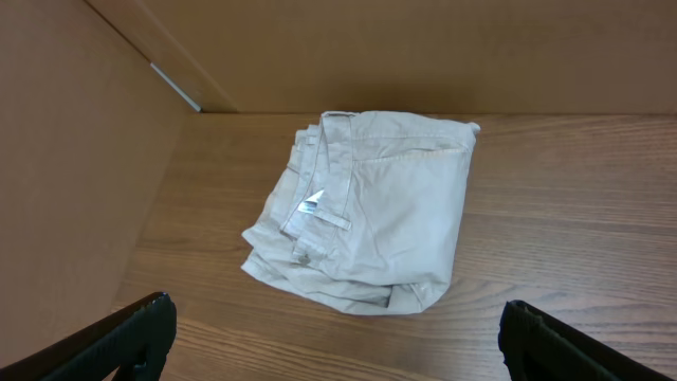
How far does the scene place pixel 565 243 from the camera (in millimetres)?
429

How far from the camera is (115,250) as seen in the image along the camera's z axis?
567 millimetres

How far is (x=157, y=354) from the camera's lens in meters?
0.087

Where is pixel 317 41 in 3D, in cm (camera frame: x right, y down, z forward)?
(-2.9, -19.9, 45.5)

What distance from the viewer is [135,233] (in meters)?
0.602

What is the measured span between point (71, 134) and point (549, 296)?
0.672m

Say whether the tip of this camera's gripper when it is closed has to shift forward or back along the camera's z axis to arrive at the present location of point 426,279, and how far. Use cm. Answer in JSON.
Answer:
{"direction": "forward", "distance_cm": 32.7}

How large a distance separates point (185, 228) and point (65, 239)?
165mm

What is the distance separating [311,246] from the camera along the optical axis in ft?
1.474

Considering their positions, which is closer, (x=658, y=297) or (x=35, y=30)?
(x=658, y=297)

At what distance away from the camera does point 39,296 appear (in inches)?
18.37

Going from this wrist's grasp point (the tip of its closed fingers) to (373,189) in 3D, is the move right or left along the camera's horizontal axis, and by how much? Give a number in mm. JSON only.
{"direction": "right", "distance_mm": 46}

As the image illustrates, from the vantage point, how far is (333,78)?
523 mm

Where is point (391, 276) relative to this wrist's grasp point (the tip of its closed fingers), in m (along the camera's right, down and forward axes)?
(0.064, 0.070, 0.324)

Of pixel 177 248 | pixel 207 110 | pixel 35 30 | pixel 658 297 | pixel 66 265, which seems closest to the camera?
pixel 658 297

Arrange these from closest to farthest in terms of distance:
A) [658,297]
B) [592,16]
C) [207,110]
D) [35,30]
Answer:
[592,16]
[658,297]
[35,30]
[207,110]

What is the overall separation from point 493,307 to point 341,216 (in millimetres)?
223

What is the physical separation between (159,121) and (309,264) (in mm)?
401

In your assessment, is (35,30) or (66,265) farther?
(66,265)

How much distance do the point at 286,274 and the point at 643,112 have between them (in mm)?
539

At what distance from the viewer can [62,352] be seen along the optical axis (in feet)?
0.199

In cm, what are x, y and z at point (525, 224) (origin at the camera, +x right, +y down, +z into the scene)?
(24.4, 4.4, 45.1)

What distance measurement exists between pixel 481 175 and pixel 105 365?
49.8cm

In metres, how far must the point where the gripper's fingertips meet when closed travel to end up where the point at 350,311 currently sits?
0.372

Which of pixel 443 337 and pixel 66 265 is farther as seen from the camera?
pixel 66 265

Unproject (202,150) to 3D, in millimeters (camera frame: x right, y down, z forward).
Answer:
(-262, -78, 653)

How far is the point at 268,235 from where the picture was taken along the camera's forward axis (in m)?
0.501
